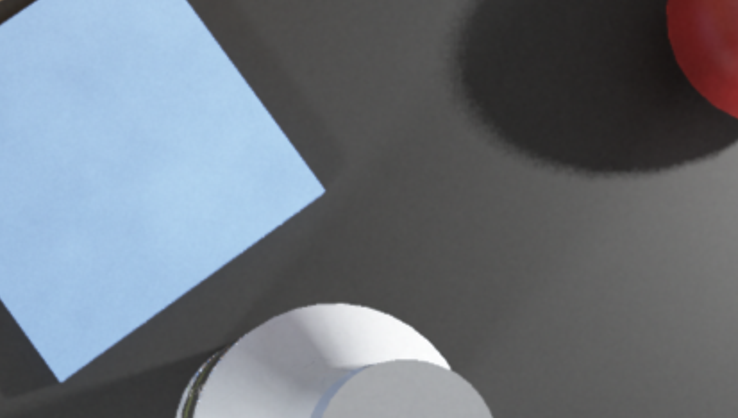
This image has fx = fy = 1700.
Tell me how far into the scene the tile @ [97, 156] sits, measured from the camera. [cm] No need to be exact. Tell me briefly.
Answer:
I'd estimate 49 cm.
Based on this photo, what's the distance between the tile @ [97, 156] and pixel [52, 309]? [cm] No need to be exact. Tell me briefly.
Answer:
Approximately 5 cm.
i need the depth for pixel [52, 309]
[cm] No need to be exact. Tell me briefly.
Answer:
Maybe 49 cm.
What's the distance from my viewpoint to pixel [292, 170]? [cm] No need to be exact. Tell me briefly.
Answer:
Estimated at 50 cm.
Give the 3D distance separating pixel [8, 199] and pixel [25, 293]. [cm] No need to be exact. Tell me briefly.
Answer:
~3 cm
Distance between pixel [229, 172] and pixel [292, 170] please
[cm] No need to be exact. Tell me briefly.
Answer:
roughly 2 cm
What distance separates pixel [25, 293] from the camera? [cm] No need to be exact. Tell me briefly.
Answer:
49 cm from the camera.
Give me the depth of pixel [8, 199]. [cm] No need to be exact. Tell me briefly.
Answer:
Approximately 49 cm.
